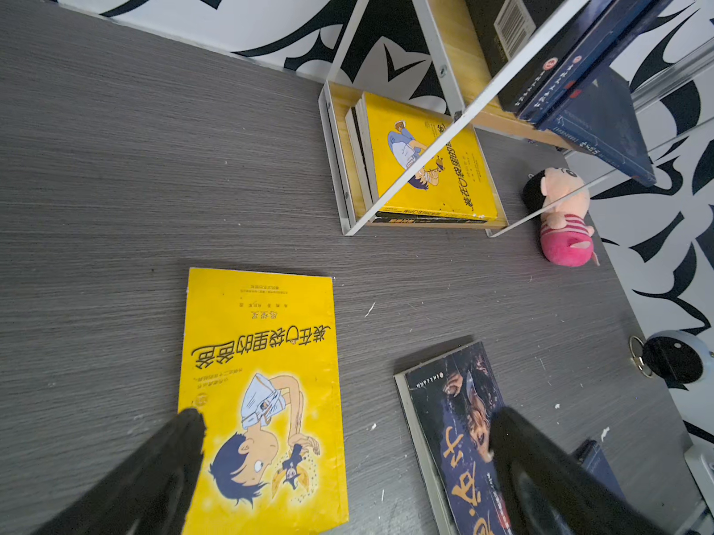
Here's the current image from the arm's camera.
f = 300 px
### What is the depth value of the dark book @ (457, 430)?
around 14 inches

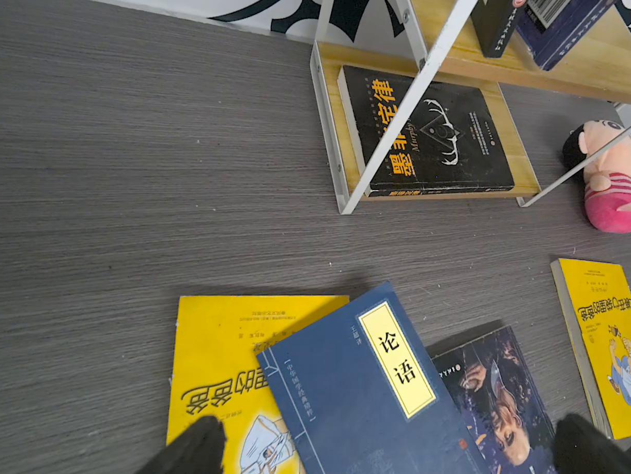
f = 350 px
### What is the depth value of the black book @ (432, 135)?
around 16 inches

